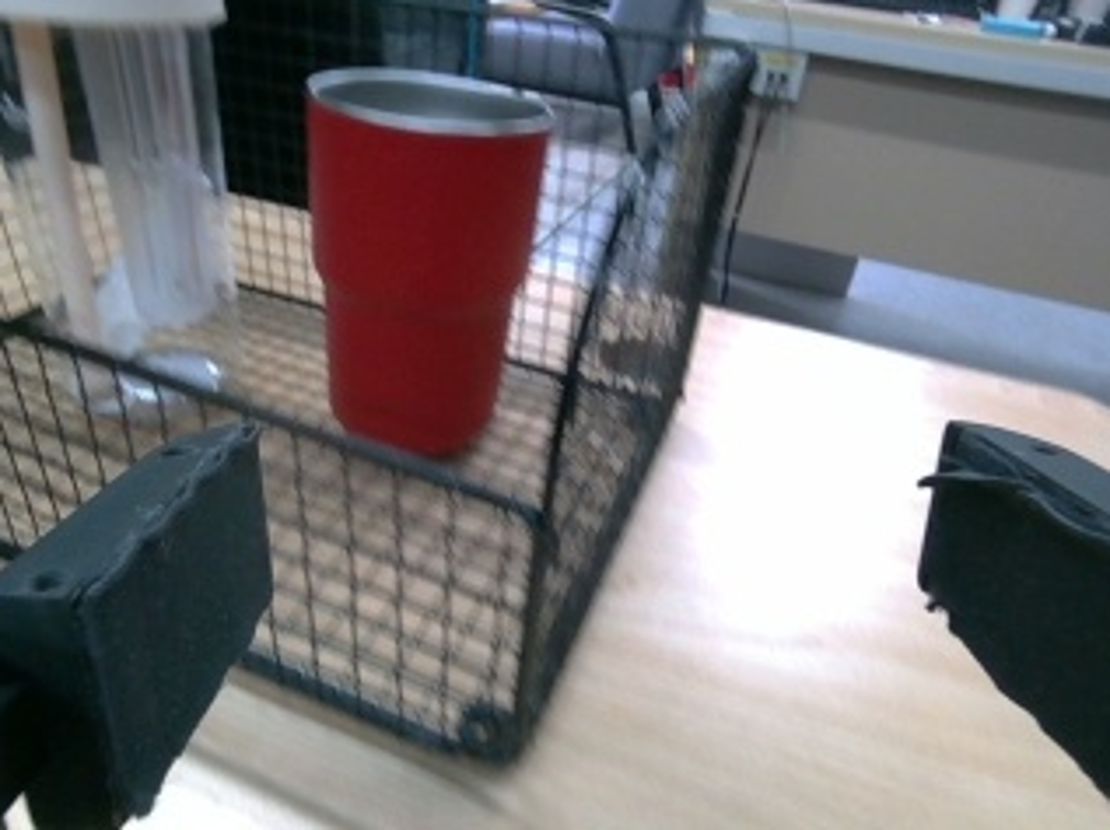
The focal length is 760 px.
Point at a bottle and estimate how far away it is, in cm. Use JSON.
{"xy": [127, 183], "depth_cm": 26.0}
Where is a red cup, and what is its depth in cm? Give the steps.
Location: (425, 253)
Opposite edges: (316, 264), (526, 264)
Apparent span = 526 − 316 = 210 px
Actual span ≈ 7.5 cm
Depth = focal length × actual span / apparent span = 760 × 7.5 / 210 = 27.1 cm
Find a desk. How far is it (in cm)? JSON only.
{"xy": [996, 148], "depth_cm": 131.4}
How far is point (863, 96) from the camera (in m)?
1.343
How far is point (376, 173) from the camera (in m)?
0.239
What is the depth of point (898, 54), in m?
1.278
